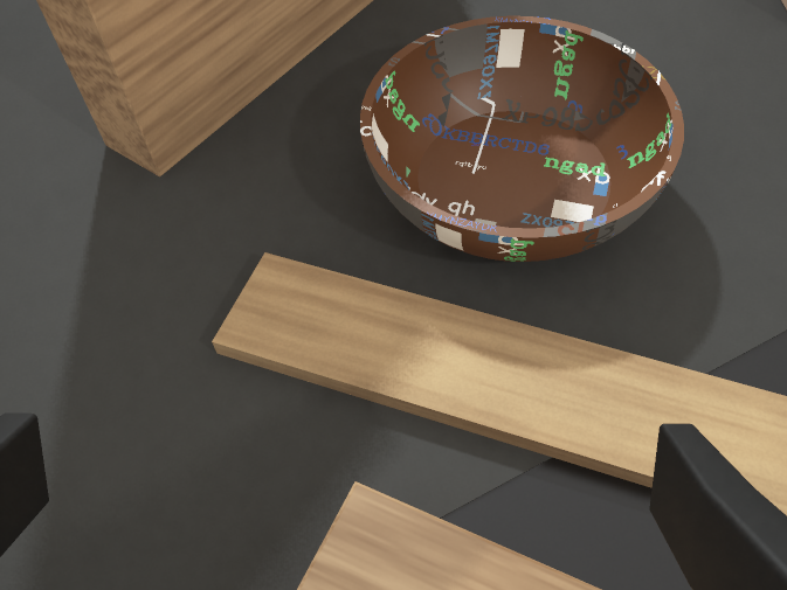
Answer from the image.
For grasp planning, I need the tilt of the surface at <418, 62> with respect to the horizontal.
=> 80 degrees
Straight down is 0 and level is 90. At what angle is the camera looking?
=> 36 degrees
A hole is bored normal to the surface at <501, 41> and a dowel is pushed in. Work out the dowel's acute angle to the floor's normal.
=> 77 degrees
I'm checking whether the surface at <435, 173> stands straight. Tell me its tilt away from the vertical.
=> 90 degrees
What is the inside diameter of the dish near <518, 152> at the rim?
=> 8 centimeters
